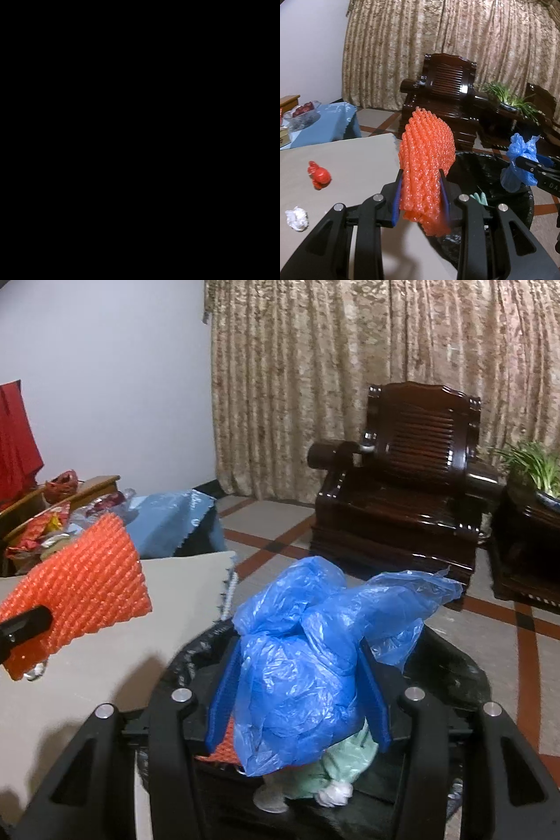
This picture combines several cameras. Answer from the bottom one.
**Question:** Next, the distance between the dark wooden armchair at pixel [408, 483] and the black-lined trash bin at pixel [453, 661].
**Answer:** 1.447 m

**Question:** Pixel [206, 489] and the crumpled blue plastic bag at pixel [311, 670]: which one is nearer to the camera?
**Answer:** The crumpled blue plastic bag at pixel [311, 670]

**Question:** When you look at this picture and think about how far things are from the camera, which would you say is nearer, the black-lined trash bin at pixel [453, 661] or the dark wooden armchair at pixel [408, 483]?
**Answer:** The black-lined trash bin

**Question:** At what distance from the camera does pixel [185, 610] appear?
**Answer:** 0.420 m

